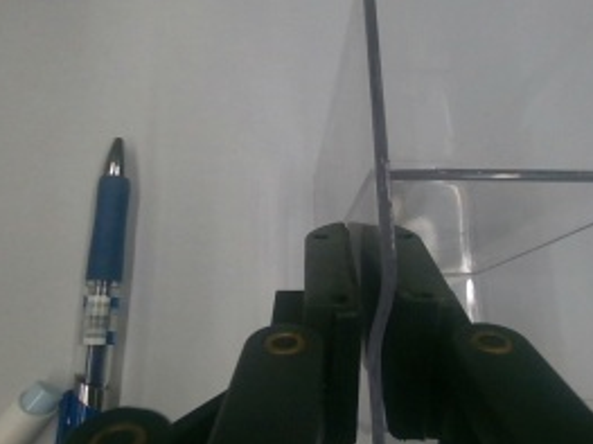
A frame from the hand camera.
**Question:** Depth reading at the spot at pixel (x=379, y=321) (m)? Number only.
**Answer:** 0.075

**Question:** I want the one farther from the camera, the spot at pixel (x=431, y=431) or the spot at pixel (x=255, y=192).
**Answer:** spot at pixel (x=255, y=192)

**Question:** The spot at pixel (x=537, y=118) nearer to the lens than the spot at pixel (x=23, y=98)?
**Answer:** No.

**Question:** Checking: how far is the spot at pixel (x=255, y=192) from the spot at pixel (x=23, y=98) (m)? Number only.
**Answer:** 0.099

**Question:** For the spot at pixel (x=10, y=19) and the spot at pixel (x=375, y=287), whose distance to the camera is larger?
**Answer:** spot at pixel (x=10, y=19)

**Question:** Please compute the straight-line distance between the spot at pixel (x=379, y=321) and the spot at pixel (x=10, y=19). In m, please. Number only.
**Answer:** 0.208

